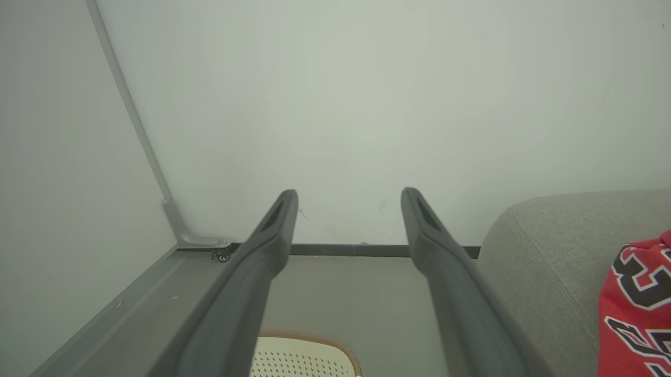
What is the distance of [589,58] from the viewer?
0.548 m

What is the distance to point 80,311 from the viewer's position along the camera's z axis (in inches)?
25.64

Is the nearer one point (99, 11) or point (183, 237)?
point (99, 11)

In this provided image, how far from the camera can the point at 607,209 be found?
1.201 feet

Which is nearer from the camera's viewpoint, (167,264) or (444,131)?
(444,131)

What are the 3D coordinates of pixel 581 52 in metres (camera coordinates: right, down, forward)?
(0.519, -0.289, 0.547)

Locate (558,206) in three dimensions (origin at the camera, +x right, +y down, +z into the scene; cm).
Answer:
(35.8, 2.8, 41.0)

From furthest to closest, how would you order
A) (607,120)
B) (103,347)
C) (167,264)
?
(167,264) → (103,347) → (607,120)

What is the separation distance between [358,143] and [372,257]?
409 mm

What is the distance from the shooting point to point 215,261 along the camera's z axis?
39.56 inches

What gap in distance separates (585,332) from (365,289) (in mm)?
588

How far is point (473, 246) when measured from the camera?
803 millimetres

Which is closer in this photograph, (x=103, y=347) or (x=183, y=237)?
(x=103, y=347)

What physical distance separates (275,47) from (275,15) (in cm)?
6.9

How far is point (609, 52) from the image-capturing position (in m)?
0.534

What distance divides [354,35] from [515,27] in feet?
1.126

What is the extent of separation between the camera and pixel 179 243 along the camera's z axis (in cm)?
99.9

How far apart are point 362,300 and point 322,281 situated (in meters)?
0.155

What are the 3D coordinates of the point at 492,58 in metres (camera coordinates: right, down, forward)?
(0.348, -0.287, 0.595)

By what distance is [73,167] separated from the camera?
686 mm

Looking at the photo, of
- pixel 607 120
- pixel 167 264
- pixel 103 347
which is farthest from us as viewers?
pixel 167 264

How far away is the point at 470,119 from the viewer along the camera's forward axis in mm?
660

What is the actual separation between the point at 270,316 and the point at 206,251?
1.568ft
